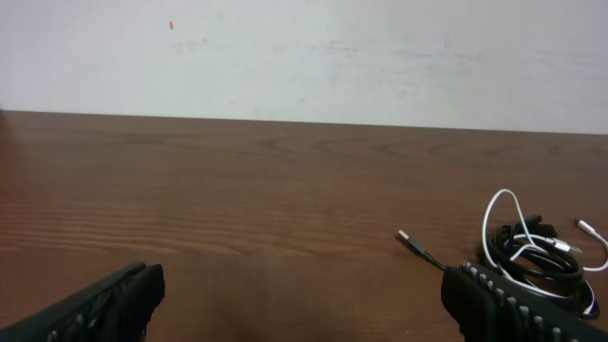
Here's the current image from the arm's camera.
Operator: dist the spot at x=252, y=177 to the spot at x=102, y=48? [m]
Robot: 0.379 m
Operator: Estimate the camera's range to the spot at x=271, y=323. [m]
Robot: 0.256 m
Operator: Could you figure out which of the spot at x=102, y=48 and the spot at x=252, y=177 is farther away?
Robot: the spot at x=102, y=48
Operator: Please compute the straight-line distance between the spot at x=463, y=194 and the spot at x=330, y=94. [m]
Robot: 0.299 m
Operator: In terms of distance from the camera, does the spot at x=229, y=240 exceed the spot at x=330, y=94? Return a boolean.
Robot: false
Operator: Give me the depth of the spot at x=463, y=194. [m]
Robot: 0.432 m
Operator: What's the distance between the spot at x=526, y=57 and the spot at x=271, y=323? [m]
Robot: 0.639 m
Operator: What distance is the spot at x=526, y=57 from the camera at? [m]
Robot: 0.570 m
